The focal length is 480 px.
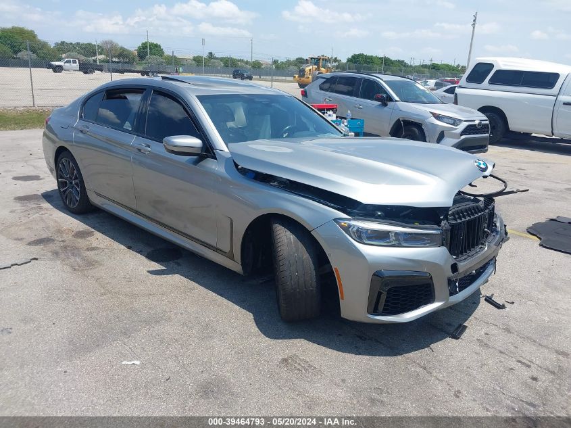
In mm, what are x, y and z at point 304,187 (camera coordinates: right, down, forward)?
(129, -179, 3291)

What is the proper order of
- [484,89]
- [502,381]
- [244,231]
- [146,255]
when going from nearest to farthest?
[502,381] < [244,231] < [146,255] < [484,89]

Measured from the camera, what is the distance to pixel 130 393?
2.75 metres

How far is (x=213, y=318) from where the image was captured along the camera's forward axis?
362 centimetres

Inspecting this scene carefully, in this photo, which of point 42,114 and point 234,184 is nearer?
point 234,184

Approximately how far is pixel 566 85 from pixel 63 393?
43.5 ft

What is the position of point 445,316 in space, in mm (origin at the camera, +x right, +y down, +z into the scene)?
(1243, 792, 3760)

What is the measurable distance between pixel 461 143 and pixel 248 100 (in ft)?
21.8

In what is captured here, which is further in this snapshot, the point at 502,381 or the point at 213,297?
the point at 213,297

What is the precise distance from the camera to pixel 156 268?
4473 mm

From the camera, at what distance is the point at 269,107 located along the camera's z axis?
4.62 meters

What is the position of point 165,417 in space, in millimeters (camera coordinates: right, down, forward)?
(-637, 1084, 2582)

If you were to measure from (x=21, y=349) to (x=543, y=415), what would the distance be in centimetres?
319

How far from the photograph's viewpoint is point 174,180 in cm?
417

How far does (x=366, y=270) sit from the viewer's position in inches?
118

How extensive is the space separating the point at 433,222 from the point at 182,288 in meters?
2.12

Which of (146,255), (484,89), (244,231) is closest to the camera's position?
(244,231)

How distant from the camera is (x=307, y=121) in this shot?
481 cm

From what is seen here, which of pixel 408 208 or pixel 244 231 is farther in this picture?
pixel 244 231

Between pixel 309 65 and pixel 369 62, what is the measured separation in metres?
24.6

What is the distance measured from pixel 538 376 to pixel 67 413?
2792 millimetres

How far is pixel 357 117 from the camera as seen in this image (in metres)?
11.1

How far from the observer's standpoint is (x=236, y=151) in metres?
3.75
